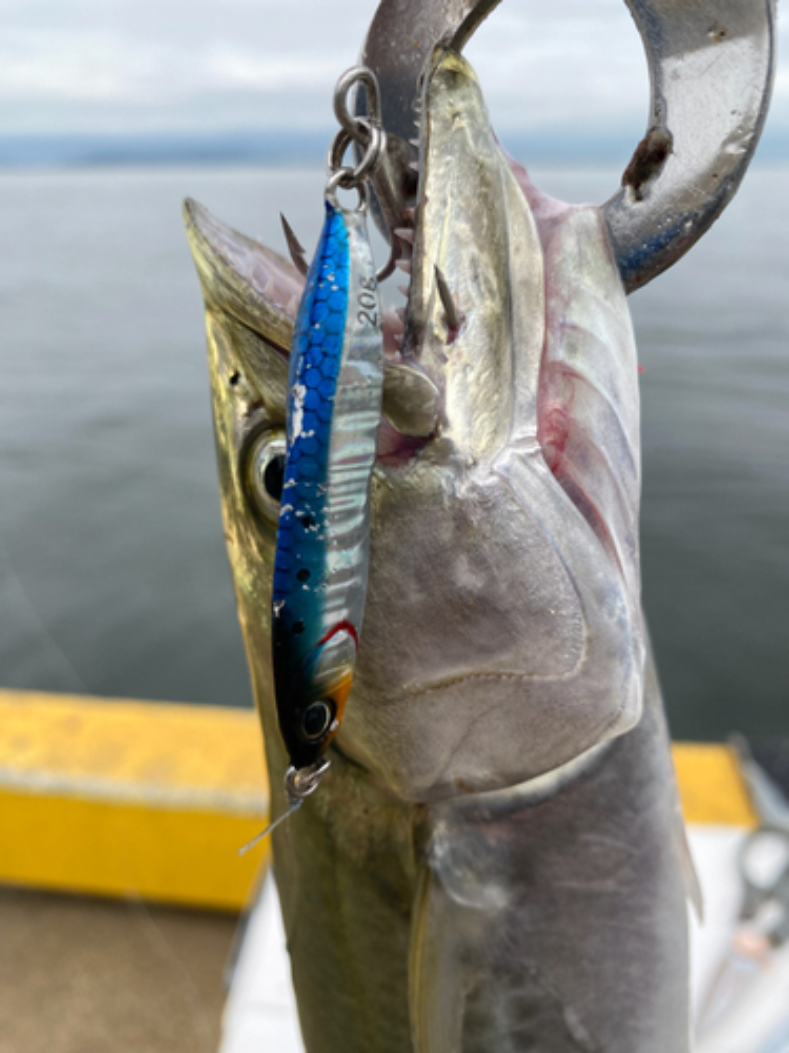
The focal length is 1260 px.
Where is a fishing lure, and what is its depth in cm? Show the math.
Position in the image: (329, 466)
Endpoints: (291, 807), (360, 68)
Size in the image = sqrt((360 - 291)^2 + (807 - 68)^2) = 742 px
Real size: about 6.6 cm
Distance from the camera = focal length * real size / size in the image = 1260 * 6.6 / 742 = 11.2 cm
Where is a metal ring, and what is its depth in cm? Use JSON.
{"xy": [371, 100], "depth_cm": 12.3}
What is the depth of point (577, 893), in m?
0.168
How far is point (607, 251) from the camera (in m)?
0.137
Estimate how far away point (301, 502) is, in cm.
11.1
